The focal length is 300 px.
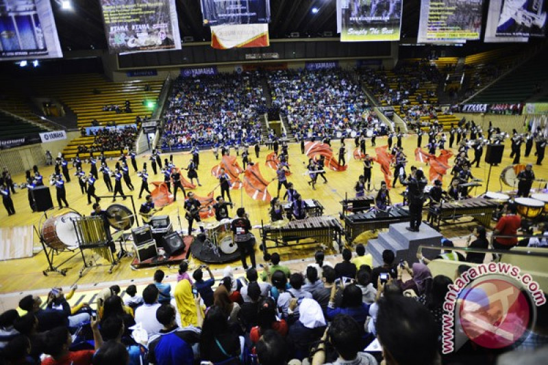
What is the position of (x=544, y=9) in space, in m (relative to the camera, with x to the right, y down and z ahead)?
(13.52, -8.63, 14.84)

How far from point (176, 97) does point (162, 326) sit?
33.8 meters

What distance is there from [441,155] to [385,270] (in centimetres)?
1106

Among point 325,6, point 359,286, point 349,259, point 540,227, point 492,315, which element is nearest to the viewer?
point 492,315

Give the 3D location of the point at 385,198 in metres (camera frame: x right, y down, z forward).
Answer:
(3.37, 0.48, 8.99)

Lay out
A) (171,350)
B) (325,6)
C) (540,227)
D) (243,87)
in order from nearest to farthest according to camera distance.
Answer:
1. (171,350)
2. (540,227)
3. (325,6)
4. (243,87)

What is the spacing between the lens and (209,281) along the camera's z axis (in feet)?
15.8

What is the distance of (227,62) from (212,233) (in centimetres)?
3302

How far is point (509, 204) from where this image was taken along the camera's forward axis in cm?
649

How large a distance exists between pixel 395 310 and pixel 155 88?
1528 inches

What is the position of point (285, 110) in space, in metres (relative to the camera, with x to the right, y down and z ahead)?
(1.27, -8.06, 33.25)

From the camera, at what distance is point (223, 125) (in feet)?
101

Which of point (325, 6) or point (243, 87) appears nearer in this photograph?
point (325, 6)

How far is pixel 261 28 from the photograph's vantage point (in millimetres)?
16016

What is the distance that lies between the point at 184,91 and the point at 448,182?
30.3 metres

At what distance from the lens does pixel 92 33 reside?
93.5 feet

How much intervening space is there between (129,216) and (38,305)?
391 cm

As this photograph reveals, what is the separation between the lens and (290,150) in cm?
2466

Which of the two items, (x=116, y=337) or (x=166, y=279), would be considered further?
(x=166, y=279)

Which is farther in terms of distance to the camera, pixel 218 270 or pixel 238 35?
pixel 238 35

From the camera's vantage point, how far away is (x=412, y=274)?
14.4 ft

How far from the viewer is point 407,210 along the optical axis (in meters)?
8.35

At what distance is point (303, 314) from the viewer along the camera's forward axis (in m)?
3.32
